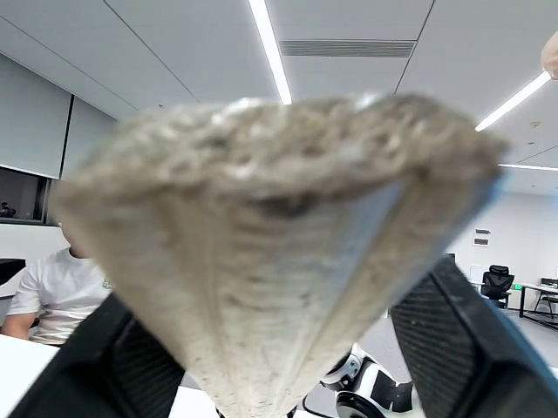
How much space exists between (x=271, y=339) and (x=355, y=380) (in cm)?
40.0

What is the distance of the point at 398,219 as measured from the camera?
1.63 inches

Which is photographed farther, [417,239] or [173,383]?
[173,383]

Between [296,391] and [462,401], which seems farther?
[296,391]

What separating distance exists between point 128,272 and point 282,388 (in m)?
0.062

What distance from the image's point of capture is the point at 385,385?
386 millimetres

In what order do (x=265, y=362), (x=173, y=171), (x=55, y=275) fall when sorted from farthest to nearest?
(x=55, y=275) → (x=265, y=362) → (x=173, y=171)

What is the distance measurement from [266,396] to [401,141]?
0.085 meters

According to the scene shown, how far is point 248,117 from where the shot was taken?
0.037 metres

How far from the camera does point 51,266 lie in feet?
3.779

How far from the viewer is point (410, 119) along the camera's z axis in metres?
0.037

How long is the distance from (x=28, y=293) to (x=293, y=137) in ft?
5.052

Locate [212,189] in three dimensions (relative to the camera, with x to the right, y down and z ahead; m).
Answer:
(-0.010, -0.005, 0.036)

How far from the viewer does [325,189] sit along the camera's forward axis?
0.117 ft

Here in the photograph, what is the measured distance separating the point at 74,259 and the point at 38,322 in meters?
0.301

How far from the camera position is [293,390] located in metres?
0.085

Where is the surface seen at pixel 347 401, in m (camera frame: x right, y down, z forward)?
(0.082, 0.246, 0.374)

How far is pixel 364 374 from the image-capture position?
395 mm

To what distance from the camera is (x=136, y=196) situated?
36 mm

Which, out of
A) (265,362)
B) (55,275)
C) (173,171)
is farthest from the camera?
(55,275)

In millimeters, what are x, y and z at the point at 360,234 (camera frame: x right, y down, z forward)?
(11, 1, 42)
